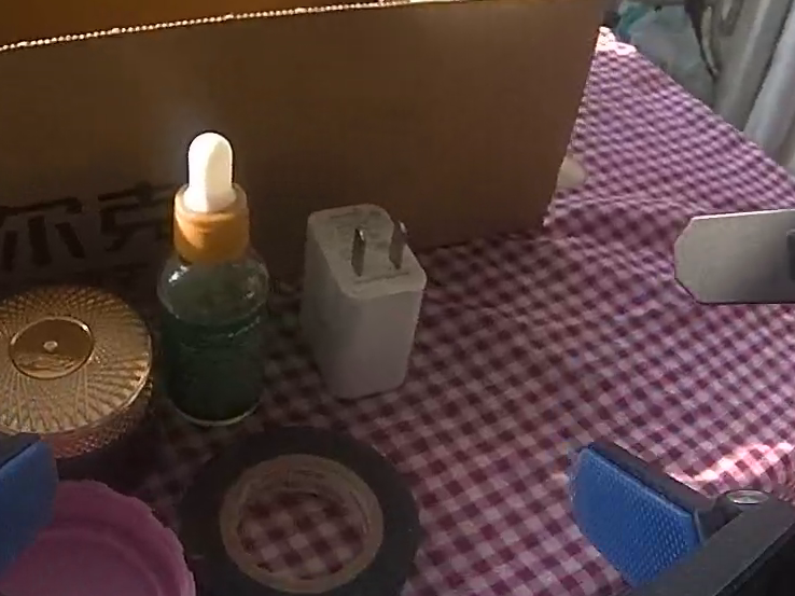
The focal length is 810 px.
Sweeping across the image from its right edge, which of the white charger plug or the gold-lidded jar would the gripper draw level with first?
the white charger plug

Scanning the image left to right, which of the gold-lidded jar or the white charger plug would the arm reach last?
the white charger plug

